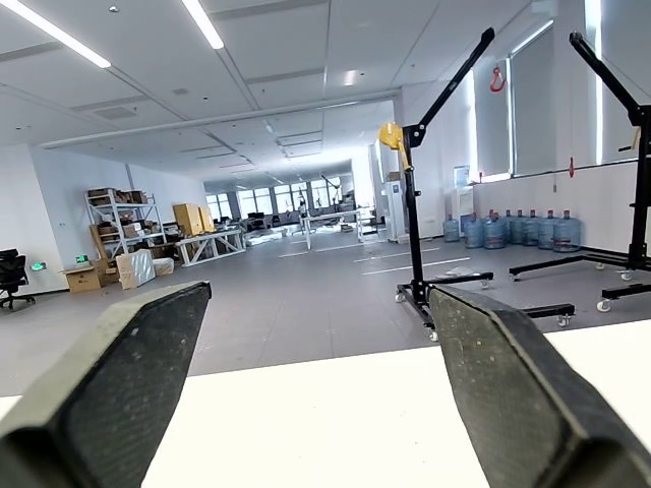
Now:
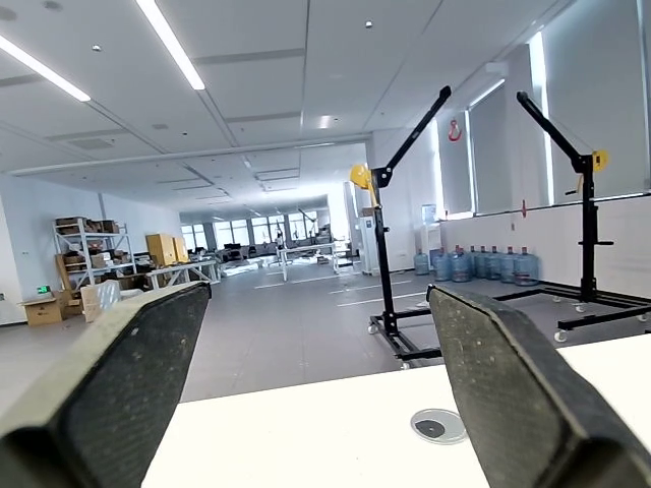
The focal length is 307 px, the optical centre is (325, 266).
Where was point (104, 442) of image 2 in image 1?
on the gripper
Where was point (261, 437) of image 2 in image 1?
[304, 411]
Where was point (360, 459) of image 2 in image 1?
[416, 441]
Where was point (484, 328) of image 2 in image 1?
on the gripper
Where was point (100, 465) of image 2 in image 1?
on the gripper
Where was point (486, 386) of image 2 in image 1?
on the gripper
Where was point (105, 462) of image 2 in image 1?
on the gripper
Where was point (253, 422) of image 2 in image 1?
[294, 394]
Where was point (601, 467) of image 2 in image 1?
on the gripper
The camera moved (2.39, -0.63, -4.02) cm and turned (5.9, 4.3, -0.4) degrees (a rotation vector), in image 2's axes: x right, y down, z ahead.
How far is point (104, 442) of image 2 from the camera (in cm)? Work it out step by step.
Match in image 1: it moves with the camera, so can't triangulate
Estimated depth ≈ 5.3 cm
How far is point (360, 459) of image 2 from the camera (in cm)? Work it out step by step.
Match in image 1: (416, 441)
Lens distortion: small
Without the rotation = (416, 441) rotated by (-5.9, -4.3, 0.4) degrees = (395, 482)
Shift in x = 395 - 360 = 35 px
Pixels from centre = 395 - 325 = 70 px
Depth = (focal length * move right - pixels from centre * move ahead) / shift = (307 * 2.39 - 70 * (-4.02)) / 35 = (733.73 - (-281.4)) / 35 = 1015.13 / 35 = 29.0 cm
